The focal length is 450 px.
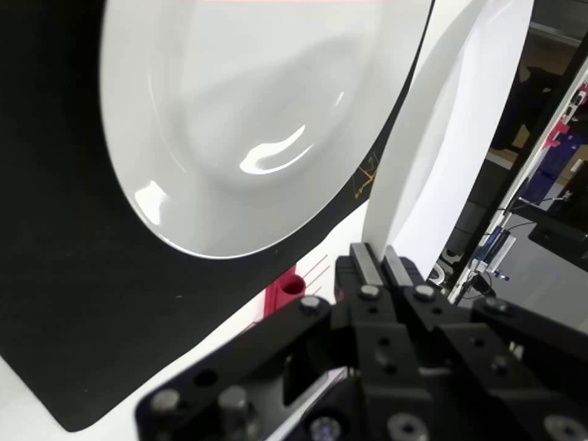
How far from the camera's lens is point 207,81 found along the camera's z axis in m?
0.20

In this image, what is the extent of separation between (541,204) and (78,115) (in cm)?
292.0

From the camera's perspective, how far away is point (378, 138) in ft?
1.37

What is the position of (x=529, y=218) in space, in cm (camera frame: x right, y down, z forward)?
(135.6, -0.9, 256.9)

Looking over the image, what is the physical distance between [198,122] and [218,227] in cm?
7.1

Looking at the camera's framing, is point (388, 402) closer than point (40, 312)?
Yes

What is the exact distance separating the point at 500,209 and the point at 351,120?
2.63 metres

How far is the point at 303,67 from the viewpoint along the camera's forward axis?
254mm

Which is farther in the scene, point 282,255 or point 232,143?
point 282,255

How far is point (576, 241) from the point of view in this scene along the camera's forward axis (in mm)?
2413

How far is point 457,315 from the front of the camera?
12.1cm

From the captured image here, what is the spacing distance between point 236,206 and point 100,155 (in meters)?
0.09

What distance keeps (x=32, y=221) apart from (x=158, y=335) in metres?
0.15

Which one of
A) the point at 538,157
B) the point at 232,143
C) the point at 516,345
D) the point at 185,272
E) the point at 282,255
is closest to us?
the point at 516,345

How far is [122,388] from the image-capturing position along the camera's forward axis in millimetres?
312

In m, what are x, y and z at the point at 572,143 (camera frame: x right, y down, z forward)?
(1.488, -0.414, 2.379)

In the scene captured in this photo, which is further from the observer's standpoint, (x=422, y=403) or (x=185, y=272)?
(x=185, y=272)

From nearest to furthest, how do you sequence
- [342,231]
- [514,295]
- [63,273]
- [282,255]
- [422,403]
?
[422,403] → [63,273] → [282,255] → [342,231] → [514,295]

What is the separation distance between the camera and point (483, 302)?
12.4 centimetres

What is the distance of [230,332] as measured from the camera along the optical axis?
0.40m

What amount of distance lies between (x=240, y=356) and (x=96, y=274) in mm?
163

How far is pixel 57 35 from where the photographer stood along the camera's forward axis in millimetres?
157

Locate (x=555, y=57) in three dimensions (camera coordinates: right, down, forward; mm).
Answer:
(1512, -943, 2578)
